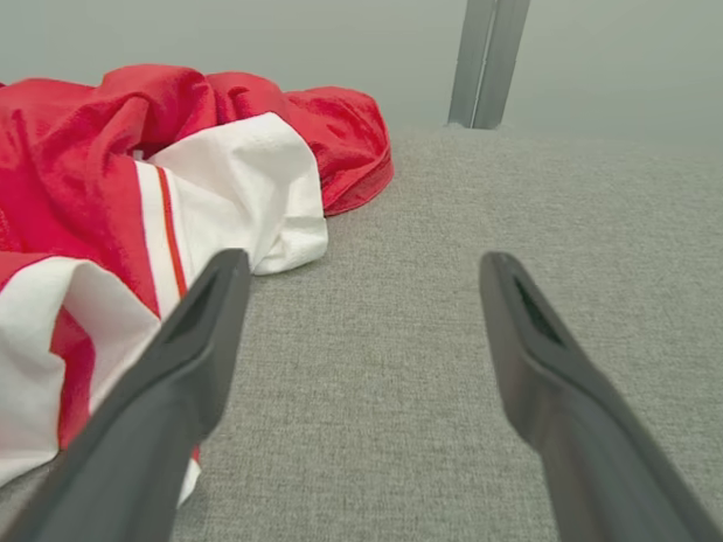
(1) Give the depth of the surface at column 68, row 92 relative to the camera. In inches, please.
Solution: 11.7 in.
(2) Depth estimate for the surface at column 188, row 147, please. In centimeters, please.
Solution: 26.7 cm.
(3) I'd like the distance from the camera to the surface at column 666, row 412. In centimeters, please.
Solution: 23.0 cm.
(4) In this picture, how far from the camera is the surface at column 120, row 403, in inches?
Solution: 2.8 in.
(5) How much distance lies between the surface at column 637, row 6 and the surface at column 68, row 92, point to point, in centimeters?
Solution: 64.9 cm.
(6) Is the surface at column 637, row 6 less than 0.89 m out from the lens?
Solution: Yep.
